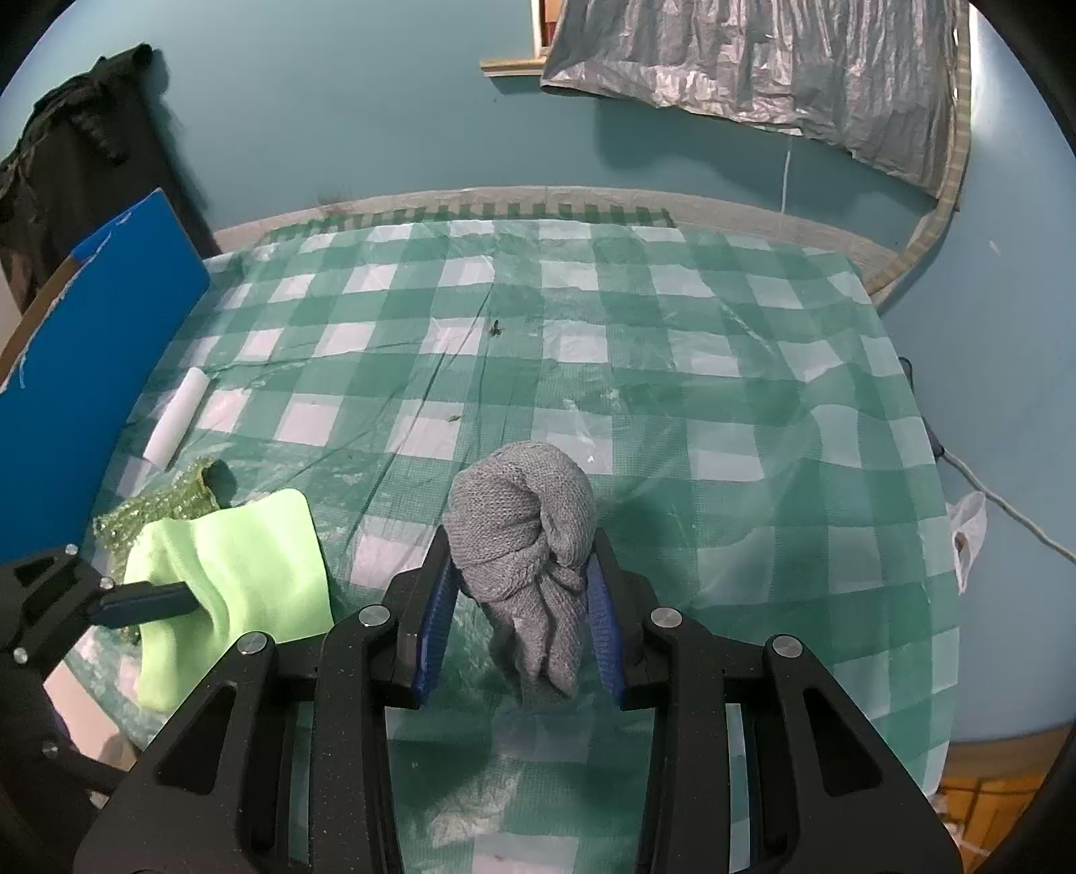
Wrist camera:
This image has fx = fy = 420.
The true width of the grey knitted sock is 3 centimetres.
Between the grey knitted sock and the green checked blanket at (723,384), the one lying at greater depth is the green checked blanket.
